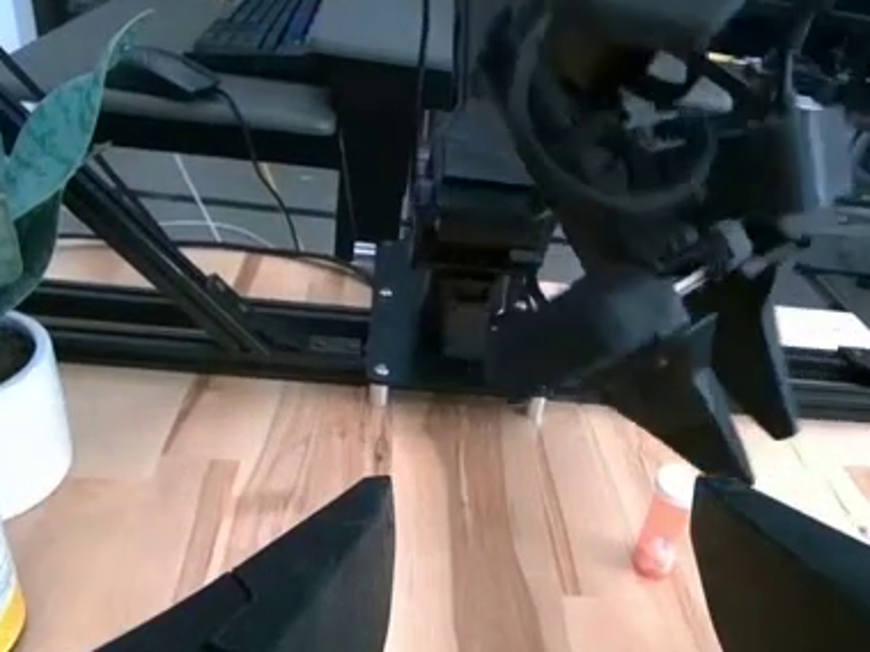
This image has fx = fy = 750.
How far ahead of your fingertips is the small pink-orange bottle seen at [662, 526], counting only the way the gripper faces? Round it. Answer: Roughly 24 cm ahead of the tips.
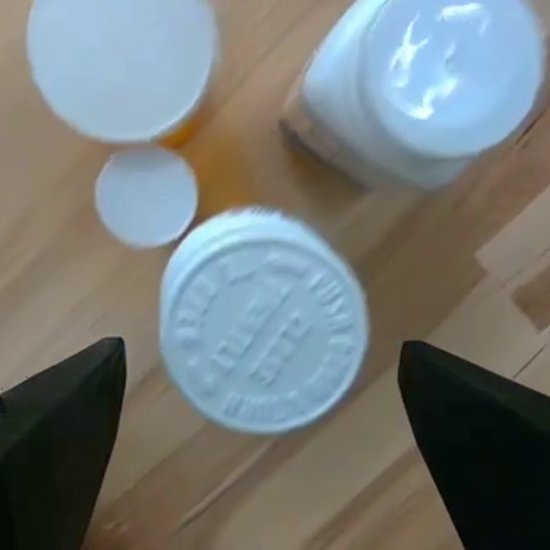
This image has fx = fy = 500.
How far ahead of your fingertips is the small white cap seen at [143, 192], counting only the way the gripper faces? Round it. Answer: Roughly 4 cm ahead of the tips.
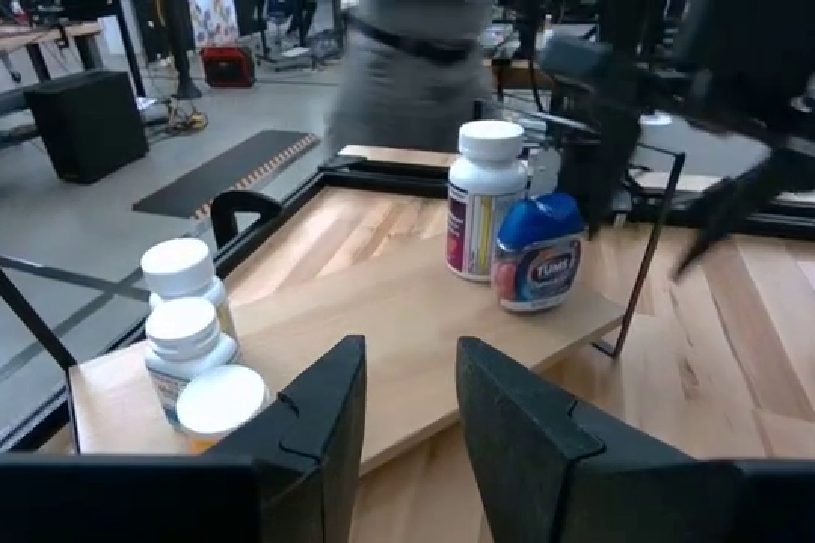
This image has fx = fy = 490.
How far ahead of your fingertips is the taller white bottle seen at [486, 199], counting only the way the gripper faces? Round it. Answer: Roughly 29 cm ahead of the tips.
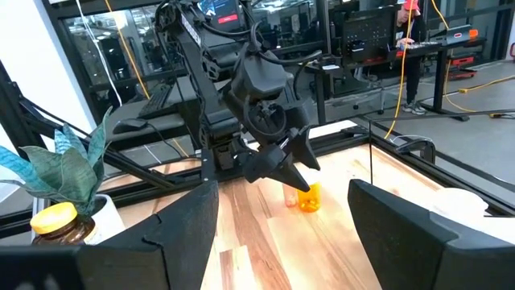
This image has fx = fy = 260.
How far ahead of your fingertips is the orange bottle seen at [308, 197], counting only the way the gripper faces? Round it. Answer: Roughly 29 cm ahead of the tips.
